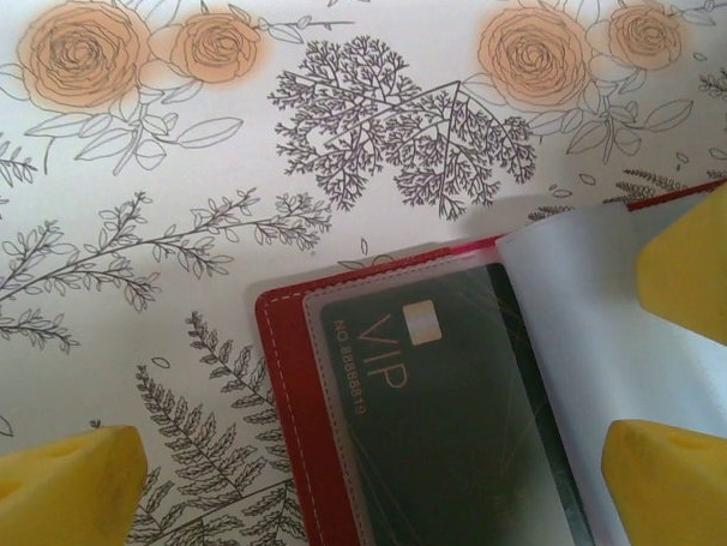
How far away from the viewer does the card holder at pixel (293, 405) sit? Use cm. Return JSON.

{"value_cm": 12.2}

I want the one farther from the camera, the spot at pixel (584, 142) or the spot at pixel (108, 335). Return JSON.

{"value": "spot at pixel (584, 142)"}

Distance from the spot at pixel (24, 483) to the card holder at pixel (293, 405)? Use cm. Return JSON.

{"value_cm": 6.2}

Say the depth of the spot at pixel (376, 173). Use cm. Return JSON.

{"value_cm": 14.5}

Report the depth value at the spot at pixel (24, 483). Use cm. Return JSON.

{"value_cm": 6.9}

